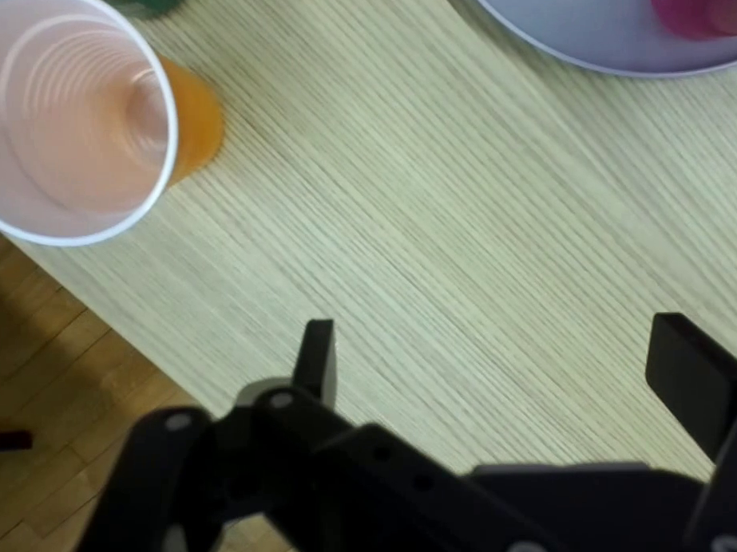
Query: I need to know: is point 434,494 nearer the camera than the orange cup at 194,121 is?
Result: yes
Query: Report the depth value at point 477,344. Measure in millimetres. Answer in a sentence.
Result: Point 477,344 appears at a camera distance of 351 mm.
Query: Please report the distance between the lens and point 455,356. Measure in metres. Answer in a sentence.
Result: The distance from the camera to point 455,356 is 0.353 m.
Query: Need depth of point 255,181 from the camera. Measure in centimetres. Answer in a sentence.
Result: Seen from the camera, point 255,181 lies at a depth of 33.5 cm.
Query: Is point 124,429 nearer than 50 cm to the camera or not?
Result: no
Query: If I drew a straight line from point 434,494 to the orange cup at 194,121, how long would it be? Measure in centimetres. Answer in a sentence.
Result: The distance of point 434,494 from the orange cup at 194,121 is about 21.1 cm.
